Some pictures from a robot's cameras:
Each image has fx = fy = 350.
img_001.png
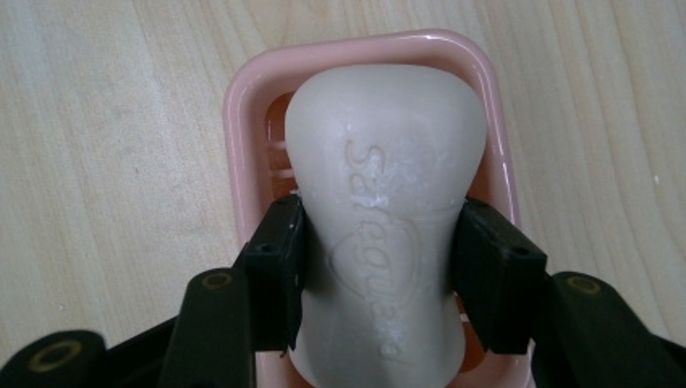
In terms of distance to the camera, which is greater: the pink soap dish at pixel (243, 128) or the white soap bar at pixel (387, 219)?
the pink soap dish
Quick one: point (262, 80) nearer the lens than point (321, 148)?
no
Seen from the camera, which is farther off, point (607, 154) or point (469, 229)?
point (607, 154)
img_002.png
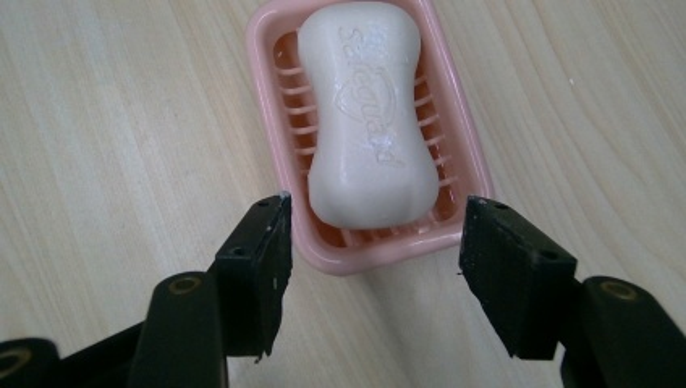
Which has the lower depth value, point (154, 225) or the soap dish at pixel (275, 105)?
the soap dish at pixel (275, 105)
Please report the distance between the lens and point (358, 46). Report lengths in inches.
about 5.3 in
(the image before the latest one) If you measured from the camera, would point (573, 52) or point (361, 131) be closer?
point (361, 131)
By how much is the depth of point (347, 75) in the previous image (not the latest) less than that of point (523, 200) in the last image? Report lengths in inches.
4.0 in
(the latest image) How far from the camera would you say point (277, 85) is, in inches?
about 5.8 in
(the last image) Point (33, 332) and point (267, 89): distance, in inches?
about 6.1 in
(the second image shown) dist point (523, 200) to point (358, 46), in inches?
about 4.5 in
